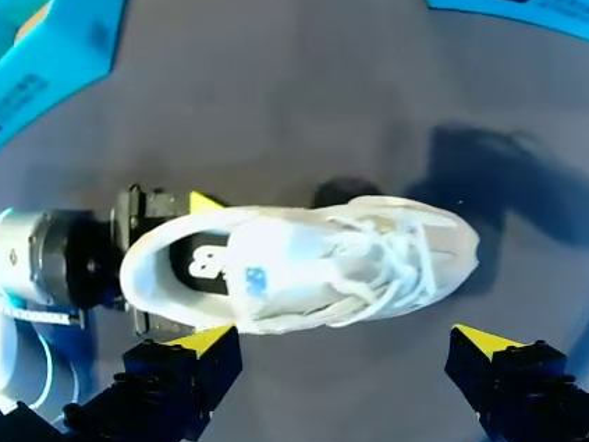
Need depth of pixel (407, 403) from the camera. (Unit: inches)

Depth: 10.8 inches.

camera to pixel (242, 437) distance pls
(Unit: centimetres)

The camera is 28.9 centimetres from pixel (242, 437).

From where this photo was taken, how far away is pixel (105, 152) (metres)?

That's 0.293 metres.

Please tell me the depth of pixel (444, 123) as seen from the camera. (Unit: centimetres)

Close to 26.6 centimetres.

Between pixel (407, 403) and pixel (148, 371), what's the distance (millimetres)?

Estimated: 317 millimetres.

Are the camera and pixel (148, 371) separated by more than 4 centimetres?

yes

